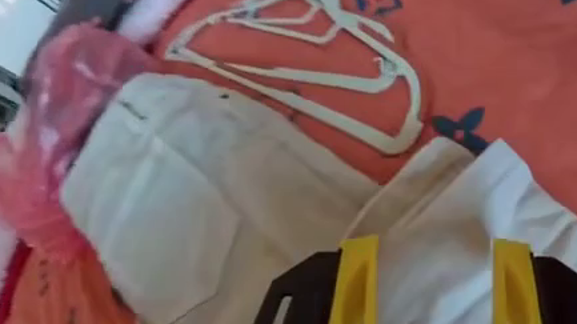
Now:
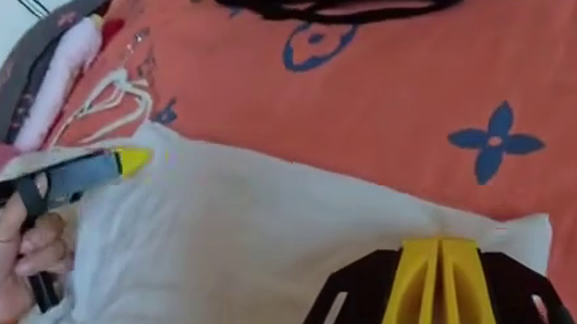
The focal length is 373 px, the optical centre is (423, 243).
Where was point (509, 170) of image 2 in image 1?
out of view
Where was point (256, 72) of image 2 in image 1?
out of view
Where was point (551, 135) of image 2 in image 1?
out of view
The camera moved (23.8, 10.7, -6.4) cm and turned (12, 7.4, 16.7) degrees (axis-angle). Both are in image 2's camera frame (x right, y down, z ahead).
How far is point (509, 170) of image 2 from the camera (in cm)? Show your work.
In image 1: out of view, so can't triangulate
Estimated depth ≈ 18.5 cm
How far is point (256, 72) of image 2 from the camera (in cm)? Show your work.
In image 1: out of view, so can't triangulate
Estimated depth ≈ 28.6 cm
